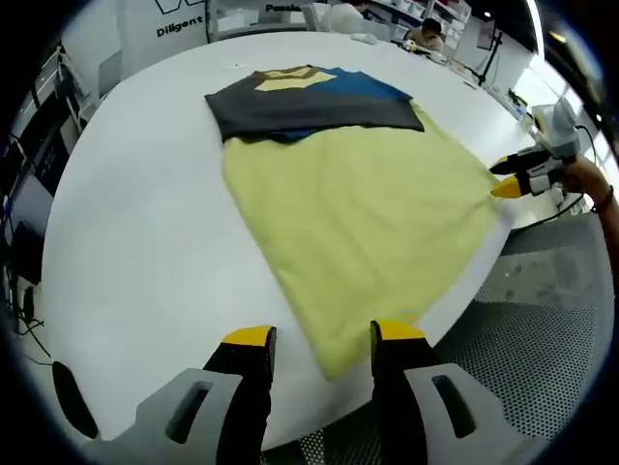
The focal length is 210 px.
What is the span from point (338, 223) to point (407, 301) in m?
0.085

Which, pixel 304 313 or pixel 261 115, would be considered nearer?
pixel 304 313

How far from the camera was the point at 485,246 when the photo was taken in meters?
0.178

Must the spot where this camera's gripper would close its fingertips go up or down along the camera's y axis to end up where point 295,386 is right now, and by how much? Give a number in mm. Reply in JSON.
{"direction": "down", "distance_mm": 52}

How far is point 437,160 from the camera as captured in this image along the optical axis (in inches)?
9.06

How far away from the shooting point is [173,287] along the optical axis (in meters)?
0.127

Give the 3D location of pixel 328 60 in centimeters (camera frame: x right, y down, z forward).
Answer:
(3.5, -43.5, 38.4)

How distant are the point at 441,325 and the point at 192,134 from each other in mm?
337

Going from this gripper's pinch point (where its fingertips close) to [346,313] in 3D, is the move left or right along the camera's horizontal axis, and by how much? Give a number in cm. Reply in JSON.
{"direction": "right", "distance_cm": 2.5}

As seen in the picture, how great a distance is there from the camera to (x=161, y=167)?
177 mm

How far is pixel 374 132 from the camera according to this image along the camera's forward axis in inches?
9.16

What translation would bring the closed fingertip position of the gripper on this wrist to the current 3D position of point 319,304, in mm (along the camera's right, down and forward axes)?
(6, -1, 12)

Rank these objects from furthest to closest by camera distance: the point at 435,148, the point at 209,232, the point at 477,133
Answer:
the point at 477,133 → the point at 435,148 → the point at 209,232

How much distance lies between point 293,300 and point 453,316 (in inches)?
5.55

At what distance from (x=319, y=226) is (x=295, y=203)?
0.028 m

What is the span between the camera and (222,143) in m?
0.196

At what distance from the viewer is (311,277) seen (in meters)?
0.144

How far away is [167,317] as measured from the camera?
0.116 metres

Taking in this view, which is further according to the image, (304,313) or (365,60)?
(365,60)

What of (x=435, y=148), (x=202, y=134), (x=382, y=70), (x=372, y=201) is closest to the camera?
(x=372, y=201)

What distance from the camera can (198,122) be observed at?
0.216 metres

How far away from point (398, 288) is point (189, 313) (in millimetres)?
160

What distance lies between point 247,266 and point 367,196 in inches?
4.73

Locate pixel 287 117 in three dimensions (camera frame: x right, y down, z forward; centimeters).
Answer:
(-3.2, -13.8, 21.9)

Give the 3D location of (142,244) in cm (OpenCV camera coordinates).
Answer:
(-15.5, 1.1, 13.7)

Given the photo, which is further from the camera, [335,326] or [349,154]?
[349,154]

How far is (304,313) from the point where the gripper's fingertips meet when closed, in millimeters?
10
